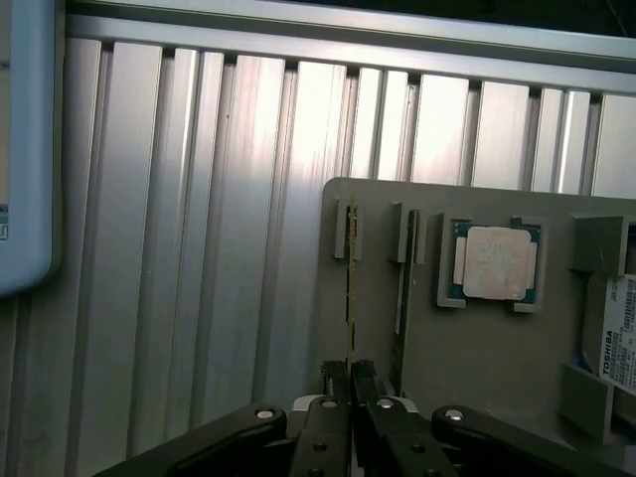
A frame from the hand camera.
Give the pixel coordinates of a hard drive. column 618, row 343
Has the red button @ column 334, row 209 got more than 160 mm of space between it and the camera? I don't see a red button.
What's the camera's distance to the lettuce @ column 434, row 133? I can't find the lettuce in this picture.
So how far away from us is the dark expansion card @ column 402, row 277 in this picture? 238 mm.
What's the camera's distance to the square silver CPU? Maybe 233 mm.
